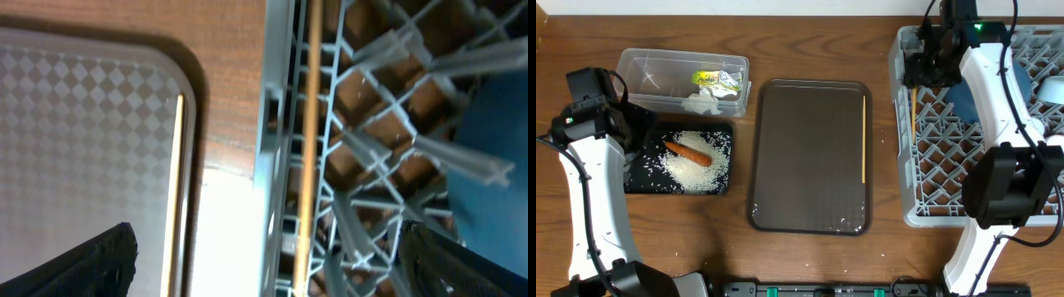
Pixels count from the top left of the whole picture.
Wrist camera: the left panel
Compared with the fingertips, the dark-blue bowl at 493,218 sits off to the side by 12.4 cm to the right.
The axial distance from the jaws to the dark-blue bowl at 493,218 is 4.3 cm.
